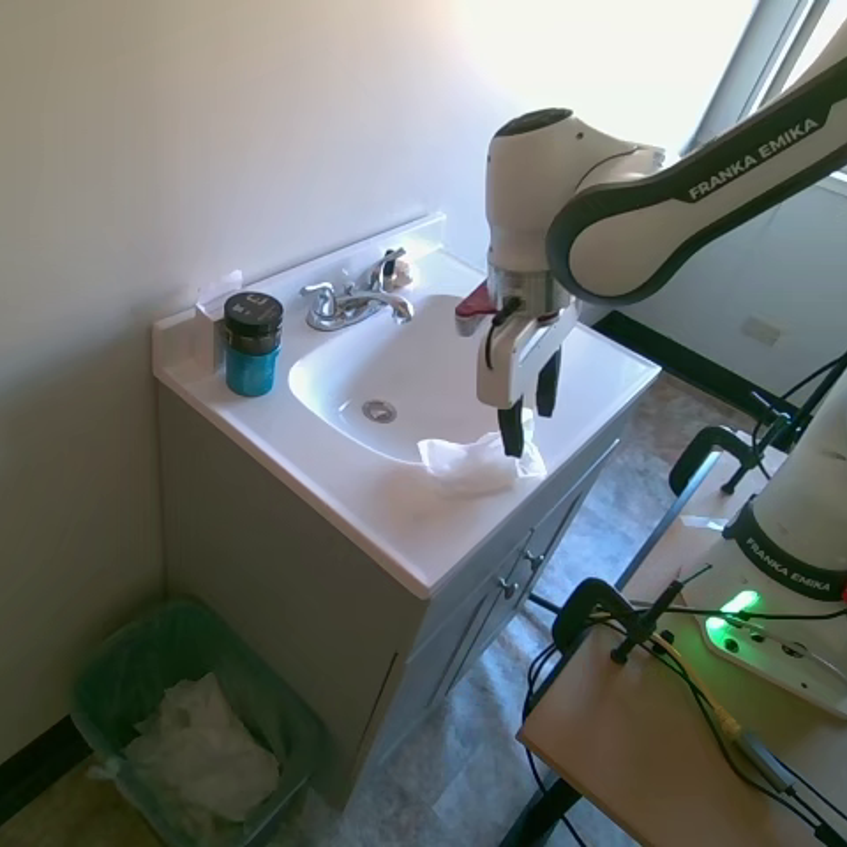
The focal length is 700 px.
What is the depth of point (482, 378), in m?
0.687
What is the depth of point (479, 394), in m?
0.699
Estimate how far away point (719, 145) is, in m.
0.487
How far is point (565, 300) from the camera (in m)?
0.682
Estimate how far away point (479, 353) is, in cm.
68.0
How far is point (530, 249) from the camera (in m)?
0.650
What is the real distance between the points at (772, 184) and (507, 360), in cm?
25.0
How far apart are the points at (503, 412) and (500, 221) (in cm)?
20.2
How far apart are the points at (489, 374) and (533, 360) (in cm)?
6.8
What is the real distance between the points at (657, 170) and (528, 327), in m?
0.177
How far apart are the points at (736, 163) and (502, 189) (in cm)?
19.6
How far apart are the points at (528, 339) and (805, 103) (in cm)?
29.1
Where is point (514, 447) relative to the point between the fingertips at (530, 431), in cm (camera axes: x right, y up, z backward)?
-2.9, -1.7, 3.9
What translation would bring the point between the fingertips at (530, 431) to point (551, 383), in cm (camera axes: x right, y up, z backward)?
2.3, 5.5, 0.6
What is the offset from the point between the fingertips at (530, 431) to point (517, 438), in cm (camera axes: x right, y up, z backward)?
-2.9, -0.7, 5.3
